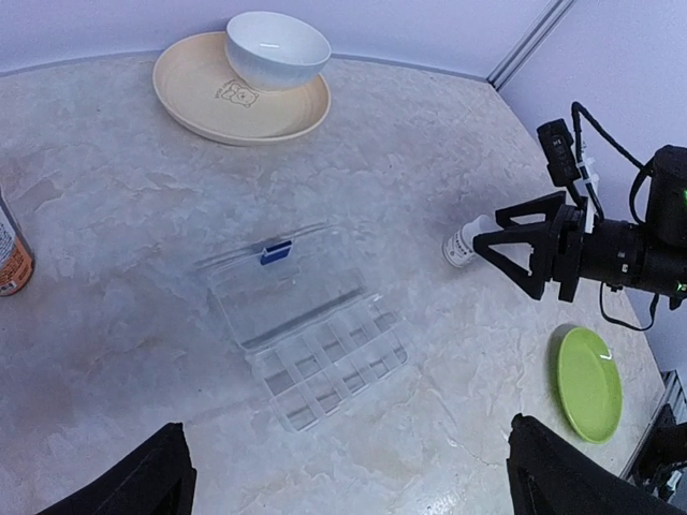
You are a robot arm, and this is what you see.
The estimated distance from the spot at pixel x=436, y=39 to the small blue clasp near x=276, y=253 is 52.2 cm.
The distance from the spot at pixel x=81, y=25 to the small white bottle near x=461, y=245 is 49.5 cm.
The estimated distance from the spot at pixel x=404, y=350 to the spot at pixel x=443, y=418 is 7.1 cm.
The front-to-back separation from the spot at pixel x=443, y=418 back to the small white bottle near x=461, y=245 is 6.7 cm.
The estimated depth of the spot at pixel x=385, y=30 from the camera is 52.6 cm.
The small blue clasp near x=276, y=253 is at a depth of 30.4 cm.
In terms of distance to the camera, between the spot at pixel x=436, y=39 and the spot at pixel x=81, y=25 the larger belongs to the spot at pixel x=436, y=39.
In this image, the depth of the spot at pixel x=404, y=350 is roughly 32.1 cm.
